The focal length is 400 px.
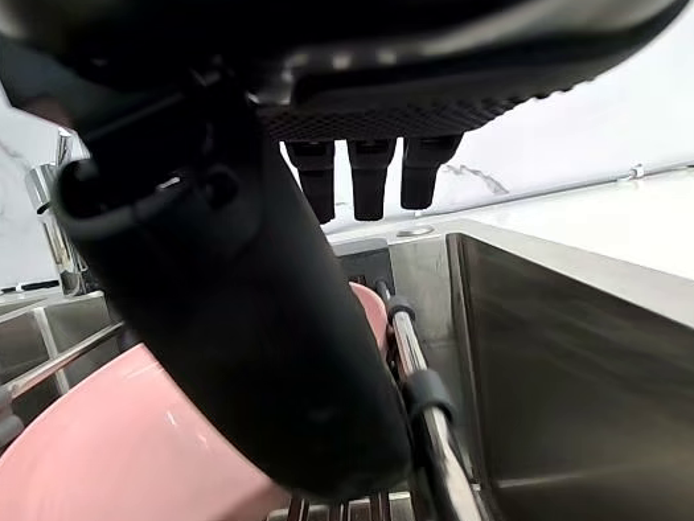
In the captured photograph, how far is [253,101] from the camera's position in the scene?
2.12 inches

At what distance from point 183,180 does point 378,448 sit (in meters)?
0.049

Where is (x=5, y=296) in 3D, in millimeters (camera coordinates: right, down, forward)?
(-375, 40, 426)

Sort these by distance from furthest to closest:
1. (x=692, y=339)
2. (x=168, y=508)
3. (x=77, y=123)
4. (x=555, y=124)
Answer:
1. (x=555, y=124)
2. (x=168, y=508)
3. (x=692, y=339)
4. (x=77, y=123)

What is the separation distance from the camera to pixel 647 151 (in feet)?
1.282

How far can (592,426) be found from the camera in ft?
0.412

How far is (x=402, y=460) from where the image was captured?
6.6 cm

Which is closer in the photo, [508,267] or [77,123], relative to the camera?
[77,123]

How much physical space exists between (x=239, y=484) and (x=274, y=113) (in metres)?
0.099

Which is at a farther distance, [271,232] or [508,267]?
[508,267]

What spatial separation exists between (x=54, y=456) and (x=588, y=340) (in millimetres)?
233

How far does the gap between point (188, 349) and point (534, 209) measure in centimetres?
40.8

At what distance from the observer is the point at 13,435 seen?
0.211 meters

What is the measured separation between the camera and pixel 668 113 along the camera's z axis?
38.2cm

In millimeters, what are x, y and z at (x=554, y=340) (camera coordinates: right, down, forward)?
(74, 28, 143)

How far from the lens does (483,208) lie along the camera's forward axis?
40.9 cm

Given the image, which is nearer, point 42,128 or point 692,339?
point 692,339

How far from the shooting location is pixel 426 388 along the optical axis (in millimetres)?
79

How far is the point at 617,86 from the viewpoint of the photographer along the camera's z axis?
380mm

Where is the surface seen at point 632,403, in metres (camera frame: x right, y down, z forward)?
(0.075, 0.038, 0.105)

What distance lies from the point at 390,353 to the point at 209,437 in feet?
0.375

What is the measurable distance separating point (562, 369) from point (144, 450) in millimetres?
182

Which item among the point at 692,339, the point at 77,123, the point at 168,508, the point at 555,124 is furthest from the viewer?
the point at 555,124
